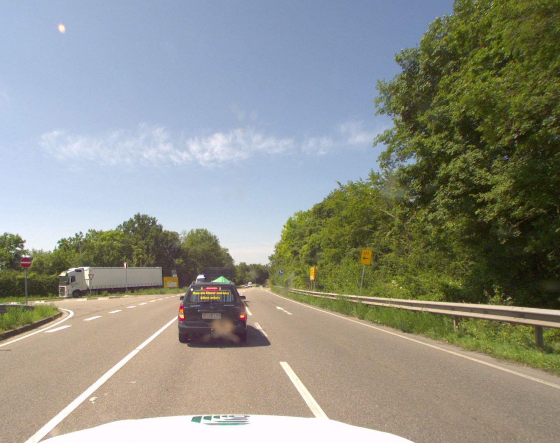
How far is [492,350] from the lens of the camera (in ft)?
24.2

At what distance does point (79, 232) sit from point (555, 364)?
63400 millimetres

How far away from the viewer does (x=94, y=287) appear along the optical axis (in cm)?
4294

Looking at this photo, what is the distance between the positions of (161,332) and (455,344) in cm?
716

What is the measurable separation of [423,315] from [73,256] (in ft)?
176

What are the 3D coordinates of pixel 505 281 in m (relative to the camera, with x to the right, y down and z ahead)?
(7.36, 2.09, 13.43)

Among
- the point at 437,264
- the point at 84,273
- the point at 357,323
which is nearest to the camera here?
the point at 357,323

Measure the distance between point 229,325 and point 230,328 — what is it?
0.06m

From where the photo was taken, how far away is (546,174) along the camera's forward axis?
33.7ft

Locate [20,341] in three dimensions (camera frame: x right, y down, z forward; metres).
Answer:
(-6.63, 2.94, 7.88)

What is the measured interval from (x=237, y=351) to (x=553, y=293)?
11.0m

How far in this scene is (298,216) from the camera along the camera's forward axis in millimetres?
57999

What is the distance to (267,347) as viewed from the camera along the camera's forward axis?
755 cm

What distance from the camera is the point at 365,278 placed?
2082 cm

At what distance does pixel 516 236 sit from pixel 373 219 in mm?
12394

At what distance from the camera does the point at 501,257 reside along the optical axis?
1322 cm

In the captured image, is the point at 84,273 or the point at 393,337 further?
the point at 84,273

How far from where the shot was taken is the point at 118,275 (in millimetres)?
46776

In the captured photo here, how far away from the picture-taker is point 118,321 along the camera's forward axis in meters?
11.8

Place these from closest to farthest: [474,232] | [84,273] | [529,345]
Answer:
[529,345]
[474,232]
[84,273]

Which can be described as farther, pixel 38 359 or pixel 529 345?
pixel 529 345

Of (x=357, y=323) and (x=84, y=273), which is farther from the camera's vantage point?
(x=84, y=273)

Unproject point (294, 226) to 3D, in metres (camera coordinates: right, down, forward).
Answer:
(1.80, 0.91, 56.07)
